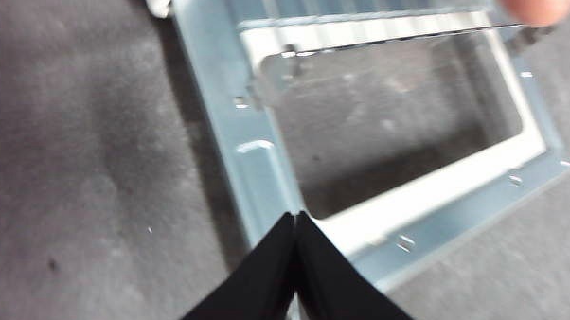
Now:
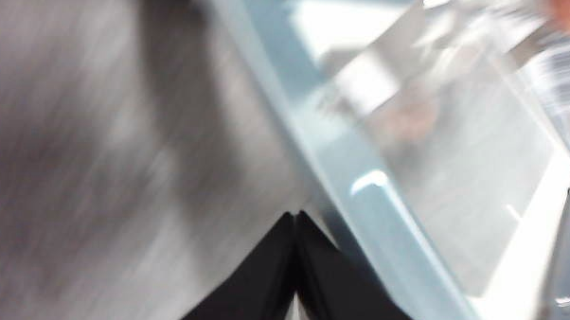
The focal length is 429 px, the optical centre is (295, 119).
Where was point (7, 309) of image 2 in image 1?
[112, 205]
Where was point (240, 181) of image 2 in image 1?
hidden
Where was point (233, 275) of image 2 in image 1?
on the gripper
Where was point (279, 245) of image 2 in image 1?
on the gripper
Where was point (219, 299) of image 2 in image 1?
on the gripper
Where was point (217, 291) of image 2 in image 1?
on the gripper
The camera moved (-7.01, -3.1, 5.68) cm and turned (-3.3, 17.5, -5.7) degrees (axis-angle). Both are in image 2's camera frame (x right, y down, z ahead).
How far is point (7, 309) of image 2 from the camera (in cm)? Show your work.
Match in image 1: (112, 205)
Lens distortion: small
With the camera's turn undone = (112, 205) rotated by (3.3, -17.5, 5.7) degrees = (-78, 165)
Shift in y = 165 - 309 = -144 px
Pixels from centre = 165 - 119 = 46 px
Depth = (focal length * move down - pixels from centre * move ahead) / shift = (429 * (-3.1) - 46 * 5.68) / (-144) = (-1329.9 - 261.28) / (-144) = -1591.18 / (-144) = 11.0 cm
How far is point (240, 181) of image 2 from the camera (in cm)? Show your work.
Match in image 1: hidden, so can't triangulate
Depth by eye ≈ 17.9 cm
